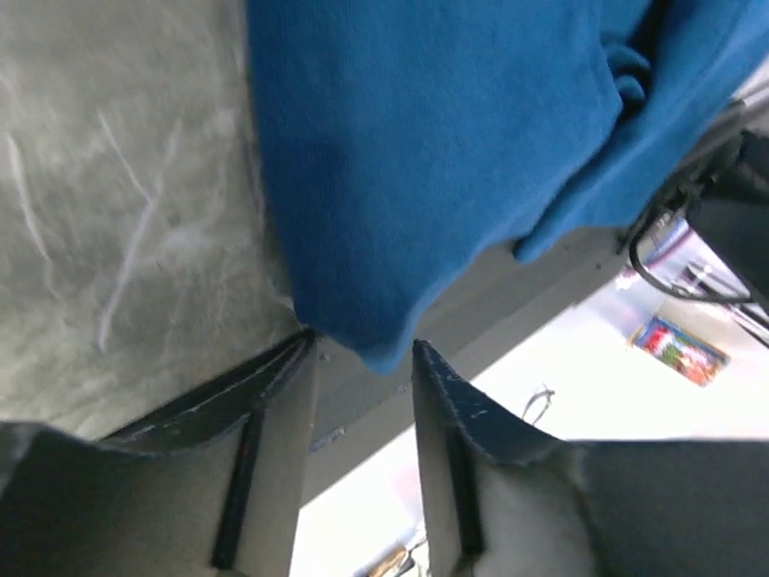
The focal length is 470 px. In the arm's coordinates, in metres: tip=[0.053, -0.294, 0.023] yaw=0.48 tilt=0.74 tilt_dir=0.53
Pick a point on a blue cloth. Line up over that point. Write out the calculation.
Blue cloth: pixel (434, 131)
Spot straight below the gripper: (364, 347)
Gap right in the picture ≈ 0.027 m
Gap up in the picture ≈ 0.063 m
Picture right, in the arm's axes = (cos(yaw), sin(yaw)) = (cos(0.48), sin(0.48)) = (0.887, 0.462)
Picture up, in the arm's axes = (-sin(yaw), cos(yaw)) = (-0.462, 0.887)
Move = gap right × picture right + gap up × picture up = 0.027 × (0.887, 0.462) + 0.063 × (-0.462, 0.887) = (-0.005, 0.068) m
Target = tip + move = (0.053, -0.294) + (-0.005, 0.068) = (0.048, -0.226) m
Distance to move = √((-0.005)² + 0.068²) = 0.068 m
Lined up before moving (within 0.02 m)? 0.068 ≥ 0.02, so no
